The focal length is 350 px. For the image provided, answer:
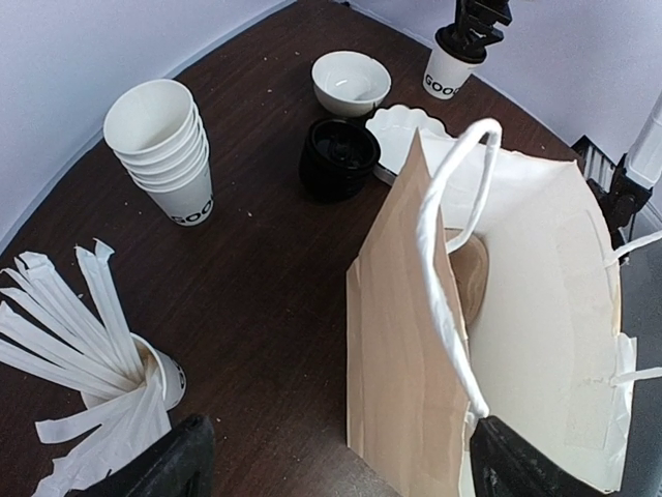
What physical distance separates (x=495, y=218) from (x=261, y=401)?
0.304 m

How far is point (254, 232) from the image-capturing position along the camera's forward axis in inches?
16.69

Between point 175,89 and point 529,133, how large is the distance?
0.602 metres

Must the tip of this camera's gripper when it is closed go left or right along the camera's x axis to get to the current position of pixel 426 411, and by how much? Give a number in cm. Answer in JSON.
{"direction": "right", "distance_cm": 4.4}

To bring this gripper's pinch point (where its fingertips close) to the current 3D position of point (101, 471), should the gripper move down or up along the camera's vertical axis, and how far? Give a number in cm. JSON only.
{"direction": "down", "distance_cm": 6.4}

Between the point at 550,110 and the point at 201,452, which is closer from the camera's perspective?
the point at 201,452

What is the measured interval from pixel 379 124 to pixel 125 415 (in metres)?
0.465

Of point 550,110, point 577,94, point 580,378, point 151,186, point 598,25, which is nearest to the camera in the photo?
point 580,378

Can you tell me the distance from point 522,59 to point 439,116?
26.3 centimetres

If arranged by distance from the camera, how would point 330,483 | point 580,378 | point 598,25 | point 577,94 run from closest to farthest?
point 580,378 < point 330,483 < point 598,25 < point 577,94

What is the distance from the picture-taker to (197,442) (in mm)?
84

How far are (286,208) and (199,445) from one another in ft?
1.233

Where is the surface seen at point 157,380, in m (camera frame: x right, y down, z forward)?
(-0.152, 0.101, 0.252)

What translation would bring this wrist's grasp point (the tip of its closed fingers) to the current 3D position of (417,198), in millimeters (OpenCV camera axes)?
(41, -86, 92)

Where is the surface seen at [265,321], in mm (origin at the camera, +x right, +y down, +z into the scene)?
(-86, 71, 390)

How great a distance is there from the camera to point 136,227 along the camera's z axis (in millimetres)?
401

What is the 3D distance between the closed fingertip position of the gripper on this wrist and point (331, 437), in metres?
0.301

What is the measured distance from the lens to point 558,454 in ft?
0.593

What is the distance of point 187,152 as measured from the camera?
0.287m

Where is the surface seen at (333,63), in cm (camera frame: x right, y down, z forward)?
(-1.0, -29.9, 47.7)

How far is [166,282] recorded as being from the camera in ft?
1.266

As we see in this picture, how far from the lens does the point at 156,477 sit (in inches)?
2.43

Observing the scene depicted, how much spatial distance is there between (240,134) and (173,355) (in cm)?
31.6

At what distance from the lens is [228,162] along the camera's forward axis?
45.2 cm

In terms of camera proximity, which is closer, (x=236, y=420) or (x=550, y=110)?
(x=236, y=420)

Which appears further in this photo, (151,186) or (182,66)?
(182,66)

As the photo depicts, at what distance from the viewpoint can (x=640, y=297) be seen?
0.488 m
